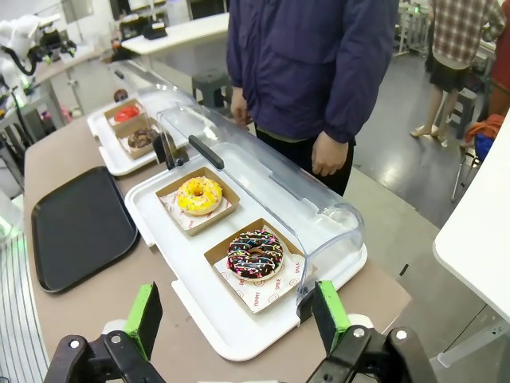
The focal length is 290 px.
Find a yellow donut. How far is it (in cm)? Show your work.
Position in the image: (199, 195)
Edges: (178, 199), (221, 193)
Size in pixels = sqrt((221 - 178)^2 + (199 - 193)^2) = 43 px
True size ≈ 9.0 cm
Distance = focal length * true size / size in pixels = 290 * 9.0 / 43 = 60.7 cm
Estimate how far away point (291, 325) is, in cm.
39.1
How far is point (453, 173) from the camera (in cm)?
178.8
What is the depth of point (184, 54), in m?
3.654
